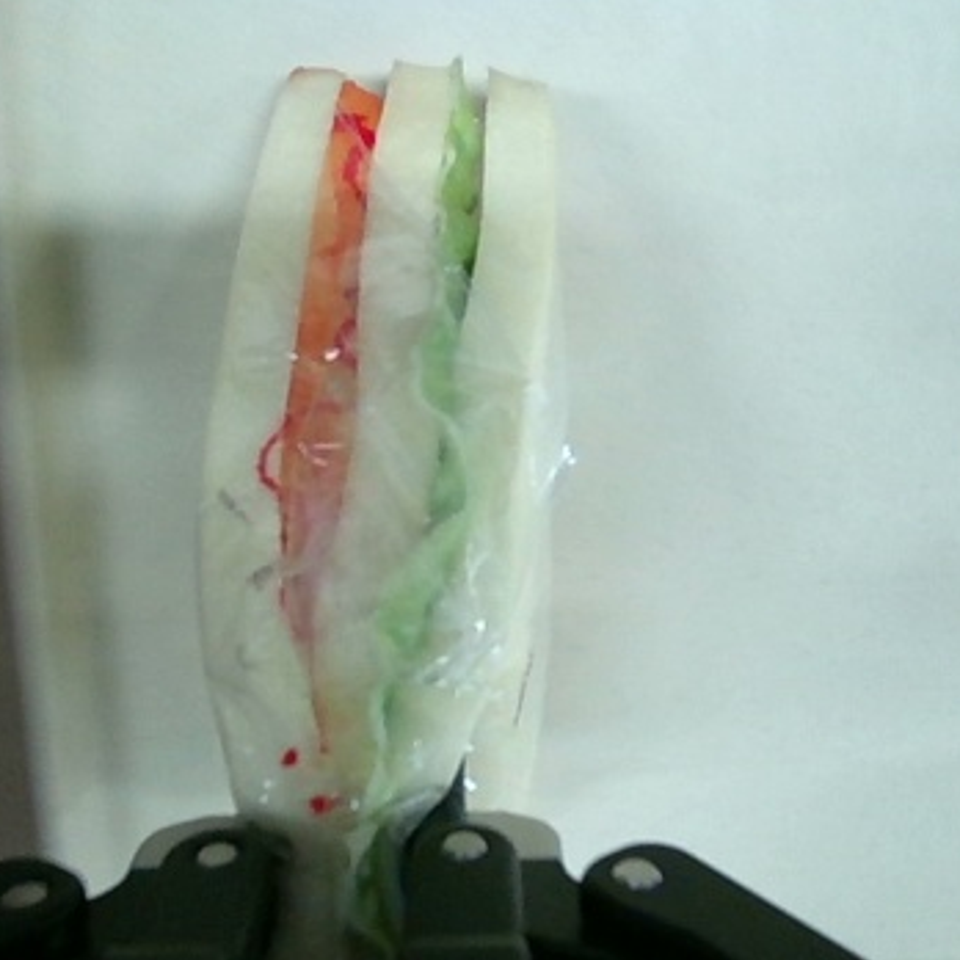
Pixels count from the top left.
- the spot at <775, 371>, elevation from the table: 0 centimeters
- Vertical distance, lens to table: 22 centimeters
